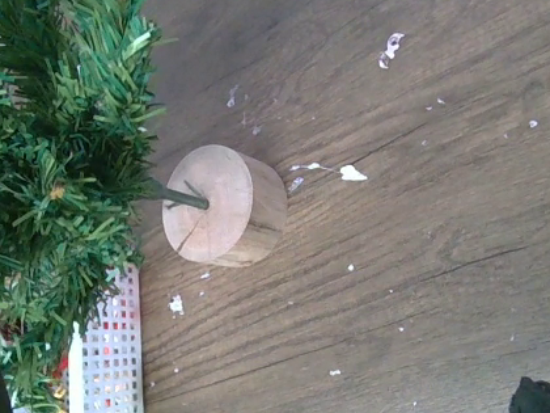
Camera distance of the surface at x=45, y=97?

22.9 cm

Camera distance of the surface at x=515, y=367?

31.0 cm

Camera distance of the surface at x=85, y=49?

22.3 cm

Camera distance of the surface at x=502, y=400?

31.1 cm

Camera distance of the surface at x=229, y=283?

44.1 cm

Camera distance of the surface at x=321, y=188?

40.8 cm

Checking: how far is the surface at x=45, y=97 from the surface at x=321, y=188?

23.0 cm

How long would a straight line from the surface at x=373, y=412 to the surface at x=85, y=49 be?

29.2 cm

